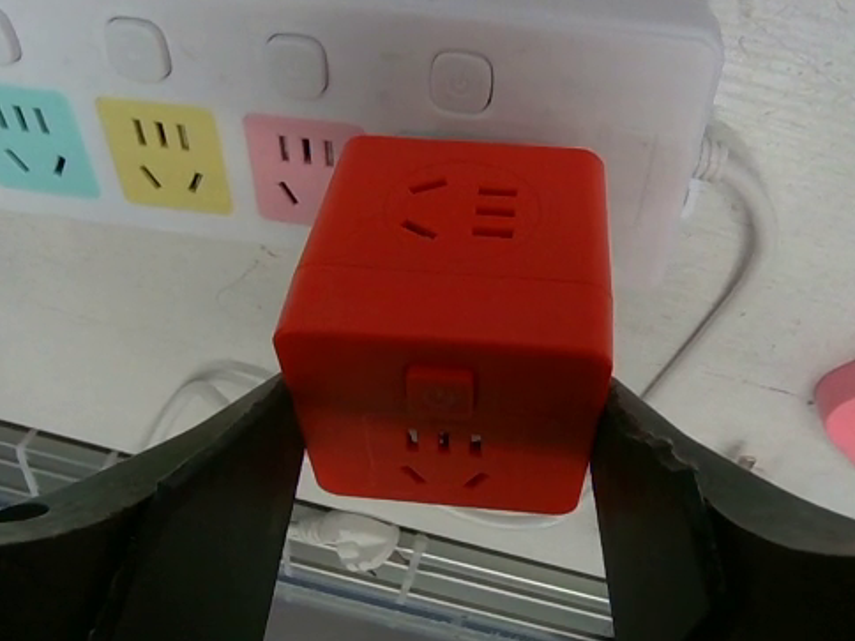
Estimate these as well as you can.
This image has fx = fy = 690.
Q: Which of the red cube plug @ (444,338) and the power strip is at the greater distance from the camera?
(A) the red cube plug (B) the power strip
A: B
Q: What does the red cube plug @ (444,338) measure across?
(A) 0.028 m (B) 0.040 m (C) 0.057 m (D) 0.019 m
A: C
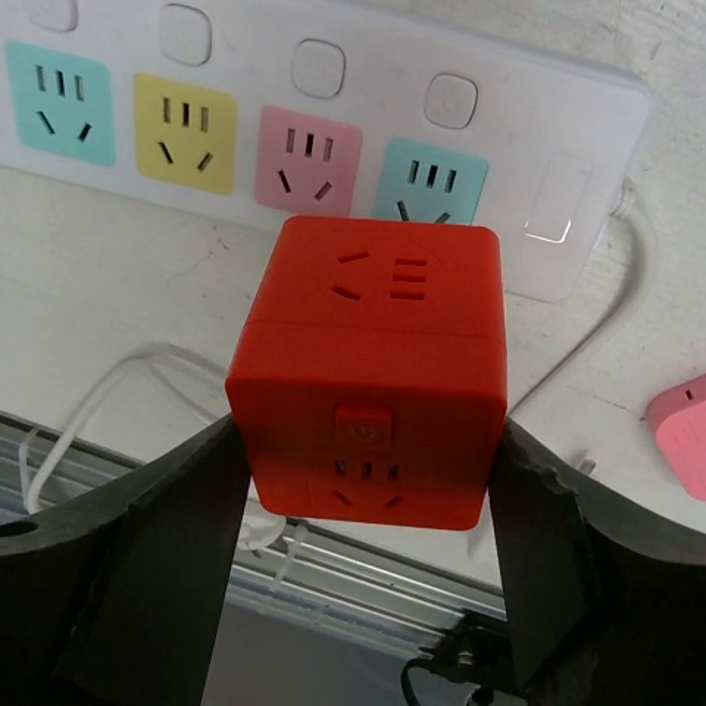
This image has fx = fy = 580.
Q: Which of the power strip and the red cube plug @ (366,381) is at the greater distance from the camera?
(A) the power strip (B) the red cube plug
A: A
